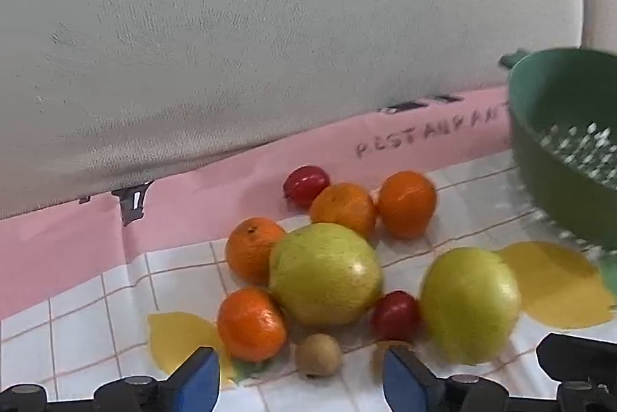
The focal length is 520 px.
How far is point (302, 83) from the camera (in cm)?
46.4
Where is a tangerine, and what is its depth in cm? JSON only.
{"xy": [248, 321], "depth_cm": 29.1}
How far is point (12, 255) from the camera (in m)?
0.396
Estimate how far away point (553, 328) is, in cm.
30.7
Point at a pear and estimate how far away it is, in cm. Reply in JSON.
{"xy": [325, 270], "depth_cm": 29.3}
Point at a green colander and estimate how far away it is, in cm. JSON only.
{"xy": [616, 152], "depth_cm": 41.0}
